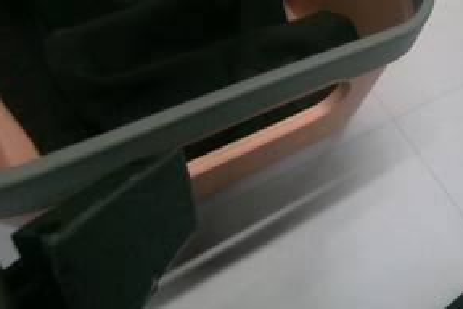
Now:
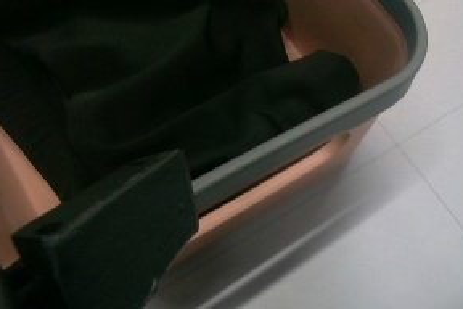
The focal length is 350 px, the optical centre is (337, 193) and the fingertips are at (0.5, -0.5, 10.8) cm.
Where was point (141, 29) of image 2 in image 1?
out of view
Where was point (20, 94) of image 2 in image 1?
out of view
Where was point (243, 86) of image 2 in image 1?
[240, 39]
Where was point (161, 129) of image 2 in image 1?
[151, 67]
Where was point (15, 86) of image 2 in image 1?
out of view
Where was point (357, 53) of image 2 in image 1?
[359, 15]
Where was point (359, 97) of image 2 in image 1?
[361, 41]
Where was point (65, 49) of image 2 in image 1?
out of view
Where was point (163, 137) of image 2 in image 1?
[152, 76]
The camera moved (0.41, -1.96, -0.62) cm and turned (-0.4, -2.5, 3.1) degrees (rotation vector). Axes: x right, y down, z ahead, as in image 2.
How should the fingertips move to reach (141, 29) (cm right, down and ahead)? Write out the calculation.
Match in image 1: out of view, so can't triangulate
Depth by eye ≈ 17.0 cm
Right of the camera ≈ -9.6 cm
Down from the camera ≈ -8.1 cm
Offset = (right, down, depth) − fingertips = (-9.6, -8.1, 17.0) − (0.5, -0.5, 10.8) = (-10.1, -7.6, 6.2) cm
Is that point where the fingertips would close? no
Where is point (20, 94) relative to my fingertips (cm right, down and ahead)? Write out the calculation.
Match in image 1: out of view, so can't triangulate
Depth by eye ≈ 17.3 cm
Right of the camera ≈ -15.9 cm
Down from the camera ≈ -5.0 cm
Offset = (right, down, depth) − fingertips = (-15.9, -5.0, 17.3) − (0.5, -0.5, 10.8) = (-16.4, -4.5, 6.5) cm
Is that point where the fingertips would close? no
